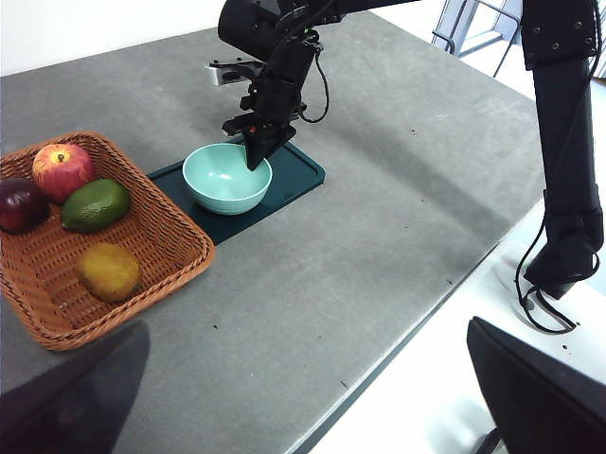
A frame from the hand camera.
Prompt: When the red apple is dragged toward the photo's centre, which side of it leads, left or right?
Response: Right.

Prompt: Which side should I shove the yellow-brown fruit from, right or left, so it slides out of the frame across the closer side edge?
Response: Right.

